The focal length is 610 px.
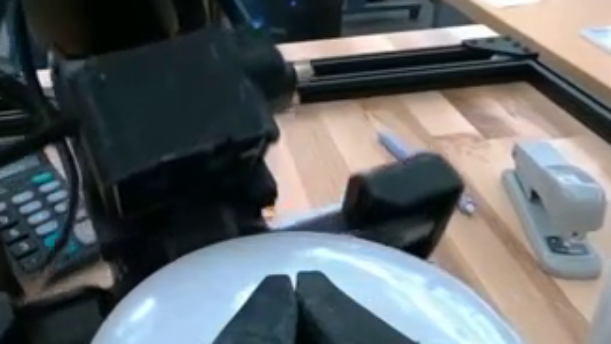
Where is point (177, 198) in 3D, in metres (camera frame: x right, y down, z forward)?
(-0.037, 0.008, 0.171)

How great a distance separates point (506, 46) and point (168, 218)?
1.925 ft

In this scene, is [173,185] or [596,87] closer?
[173,185]

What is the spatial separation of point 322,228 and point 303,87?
42.3 centimetres

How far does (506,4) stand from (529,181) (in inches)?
20.01

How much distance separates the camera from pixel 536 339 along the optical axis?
36.0cm

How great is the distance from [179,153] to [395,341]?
0.090 m

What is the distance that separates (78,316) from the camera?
168mm

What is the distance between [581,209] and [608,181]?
0.127m

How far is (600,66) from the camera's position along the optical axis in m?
0.706

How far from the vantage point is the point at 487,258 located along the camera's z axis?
1.373 feet

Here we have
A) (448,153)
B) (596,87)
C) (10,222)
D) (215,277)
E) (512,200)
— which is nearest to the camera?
(215,277)

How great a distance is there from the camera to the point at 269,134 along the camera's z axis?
0.536 feet

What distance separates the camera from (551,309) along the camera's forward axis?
380mm

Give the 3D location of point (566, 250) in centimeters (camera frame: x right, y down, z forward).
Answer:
(16.7, 5.2, 41.3)

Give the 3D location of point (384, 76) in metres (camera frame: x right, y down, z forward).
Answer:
(0.076, -0.095, 0.632)

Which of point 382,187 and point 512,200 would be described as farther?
point 512,200

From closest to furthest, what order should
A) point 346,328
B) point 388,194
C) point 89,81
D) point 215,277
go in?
point 346,328 → point 215,277 → point 89,81 → point 388,194

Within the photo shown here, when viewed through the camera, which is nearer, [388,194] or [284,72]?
[284,72]

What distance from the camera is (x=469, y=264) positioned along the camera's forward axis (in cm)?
41.4

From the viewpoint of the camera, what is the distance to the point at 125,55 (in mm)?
160

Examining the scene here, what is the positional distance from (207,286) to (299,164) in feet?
1.289

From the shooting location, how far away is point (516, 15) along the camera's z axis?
850 mm
